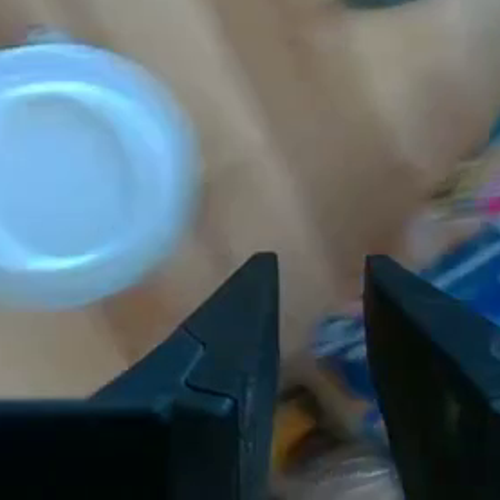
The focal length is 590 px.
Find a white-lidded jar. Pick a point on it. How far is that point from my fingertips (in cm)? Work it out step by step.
Where the fingertips would meet: pixel (325, 279), depth ≈ 10.9 cm
White-lidded jar: pixel (51, 175), depth ≈ 19.7 cm
Ahead = object depth − fingertip depth = 19.7 − 10.9 = 8.8 cm
Right of the fingertips ≈ -8.4 cm
Down from the fingertips ≈ -2.0 cm
Distance = √(ahead² + right² + down²) = √(8.8² + (-8.4)² + (-2.0)²) = 12.3 cm
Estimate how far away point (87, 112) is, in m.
0.198
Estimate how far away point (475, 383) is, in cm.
6.1
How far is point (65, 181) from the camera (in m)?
0.199
